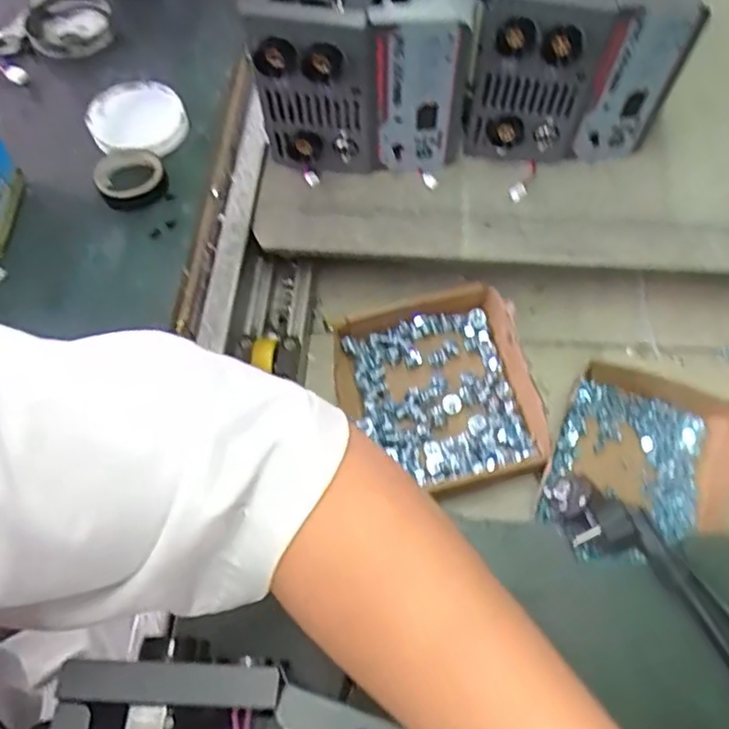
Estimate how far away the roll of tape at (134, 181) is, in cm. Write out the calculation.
Endpoints: (92, 180), (168, 180)
Physical size ≈ 6.7 cm
Apparent size = 168 - 92 = 76 px
Focal length ≈ 650 px
Depth = focal length × physical size / apparent size = 650 × 6.7 / 76 = 57.3 cm
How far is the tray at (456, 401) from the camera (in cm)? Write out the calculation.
Endpoints: (408, 301), (464, 490)
Physical size ≈ 17.0 cm
Apparent size = √((464 - 408)² + (490 - 301)²) = 197 px
Depth = focal length × physical size / apparent size = 650 × 17.0 / 197 = 56.1 cm
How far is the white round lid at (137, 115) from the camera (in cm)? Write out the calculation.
Endpoints: (84, 119), (189, 119)
Physical size ≈ 9.8 cm
Apparent size = 189 - 84 = 105 px
Depth = focal length × physical size / apparent size = 650 × 9.8 / 105 = 60.7 cm
